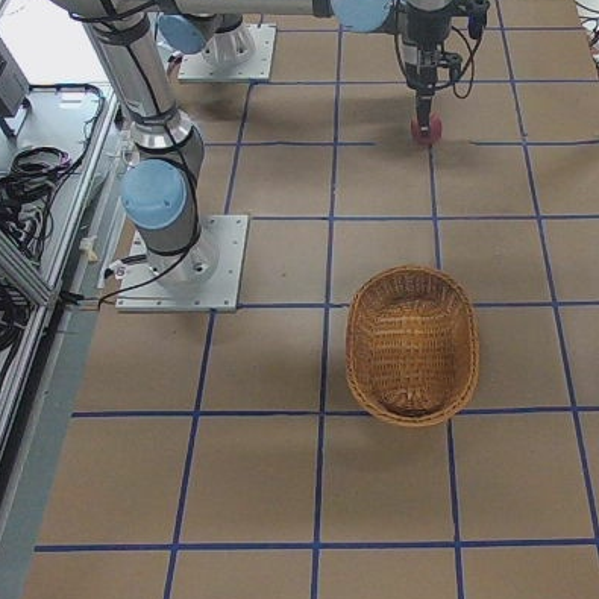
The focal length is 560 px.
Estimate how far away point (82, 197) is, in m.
2.23
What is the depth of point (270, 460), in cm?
102.1
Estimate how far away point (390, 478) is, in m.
1.00
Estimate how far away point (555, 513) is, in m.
0.97
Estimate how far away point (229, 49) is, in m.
1.53
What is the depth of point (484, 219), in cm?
130.0
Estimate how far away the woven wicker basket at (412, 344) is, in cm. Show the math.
Endpoints: (346, 344), (478, 344)
Actual size: about 24.9 cm
Apparent size = 478 - 346 = 132 px
Distance from the camera = focal length * actual size / apparent size = 560 * 24.9 / 132 = 105.6 cm
